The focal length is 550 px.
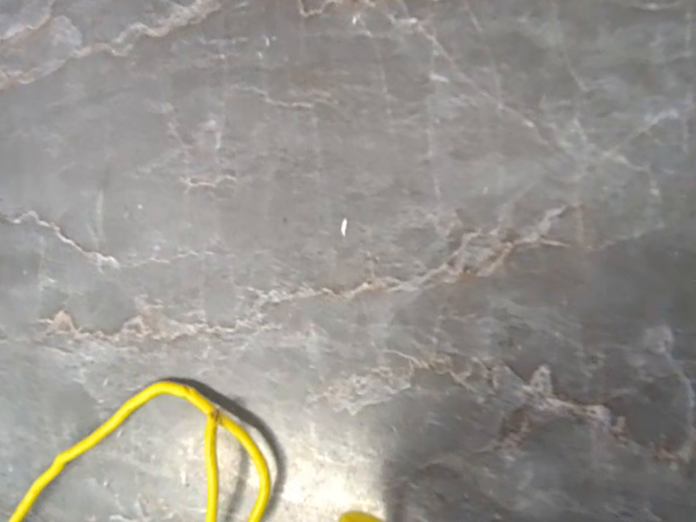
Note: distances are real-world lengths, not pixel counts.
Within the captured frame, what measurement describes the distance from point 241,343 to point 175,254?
1.09 inches

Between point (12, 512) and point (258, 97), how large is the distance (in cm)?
13.1

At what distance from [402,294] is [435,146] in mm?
31

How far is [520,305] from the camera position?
11.9 cm

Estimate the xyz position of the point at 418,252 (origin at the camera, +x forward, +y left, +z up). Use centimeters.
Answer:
(12.6, -1.7, 0.1)

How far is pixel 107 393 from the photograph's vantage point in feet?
0.494

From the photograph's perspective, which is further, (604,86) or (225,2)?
(225,2)

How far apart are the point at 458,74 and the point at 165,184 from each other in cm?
7.6

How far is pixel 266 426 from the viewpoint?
0.136 meters

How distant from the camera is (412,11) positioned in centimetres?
12.8

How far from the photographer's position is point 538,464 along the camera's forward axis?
0.117 metres

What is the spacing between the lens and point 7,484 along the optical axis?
0.161 m

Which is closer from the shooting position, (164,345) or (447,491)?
(447,491)

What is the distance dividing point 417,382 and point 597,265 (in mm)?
46

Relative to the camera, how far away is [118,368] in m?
0.150

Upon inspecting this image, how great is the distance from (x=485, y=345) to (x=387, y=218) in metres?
0.035

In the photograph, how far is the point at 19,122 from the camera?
16.0 cm

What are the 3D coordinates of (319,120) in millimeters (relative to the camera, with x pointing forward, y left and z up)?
(134, 6, 30)

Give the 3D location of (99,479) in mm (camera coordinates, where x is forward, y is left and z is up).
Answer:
(151, 68, -57)

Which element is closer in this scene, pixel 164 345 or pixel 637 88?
pixel 637 88

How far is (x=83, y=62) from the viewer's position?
0.154 meters
